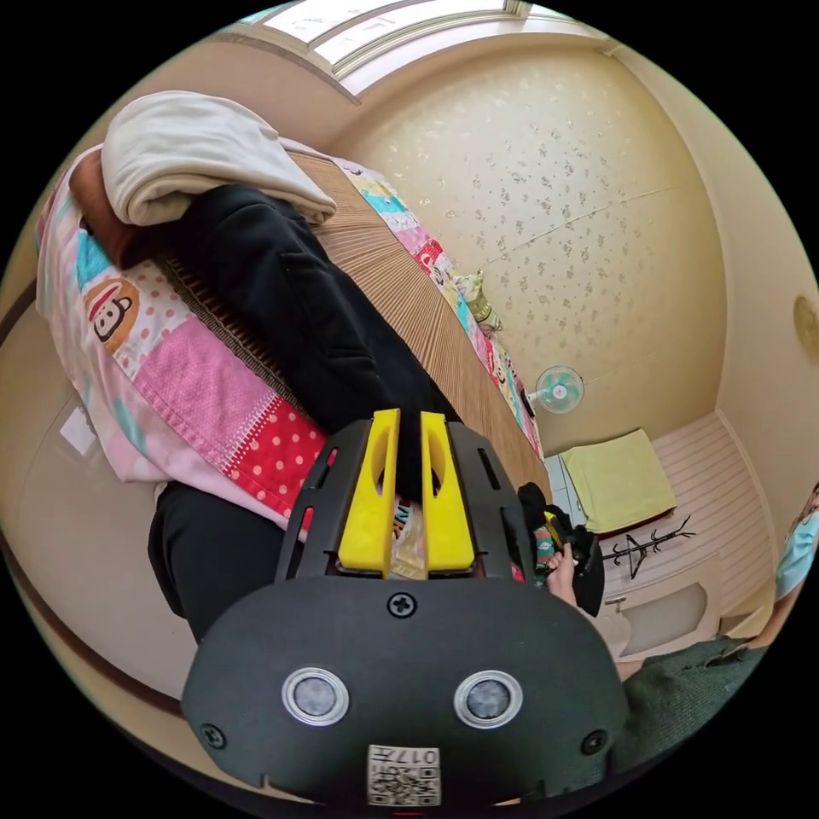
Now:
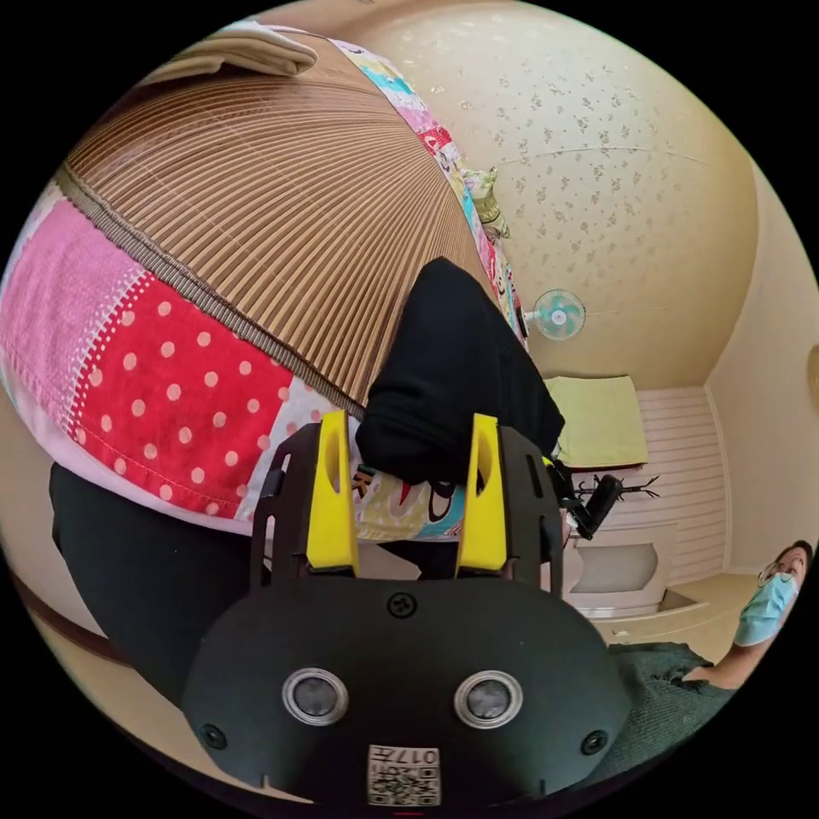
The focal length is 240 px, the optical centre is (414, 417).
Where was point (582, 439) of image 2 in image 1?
[608, 502]
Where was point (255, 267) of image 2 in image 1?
hidden
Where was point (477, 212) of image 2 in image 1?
[471, 313]
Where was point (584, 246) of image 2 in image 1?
[570, 320]
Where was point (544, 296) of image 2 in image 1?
[543, 375]
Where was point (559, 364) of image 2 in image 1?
[570, 436]
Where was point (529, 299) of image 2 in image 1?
[530, 380]
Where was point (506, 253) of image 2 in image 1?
[503, 344]
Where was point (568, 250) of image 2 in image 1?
[556, 328]
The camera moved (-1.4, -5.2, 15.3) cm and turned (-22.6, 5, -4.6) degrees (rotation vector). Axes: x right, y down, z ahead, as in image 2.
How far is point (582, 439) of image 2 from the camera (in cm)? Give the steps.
Same point in image 1: (608, 502)
Lens distortion: too large to triangulate
Depth by eye ≈ 267.6 cm
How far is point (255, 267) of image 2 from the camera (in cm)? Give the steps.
Same point in image 1: hidden, so can't triangulate
Depth by eye ≈ 15.4 cm
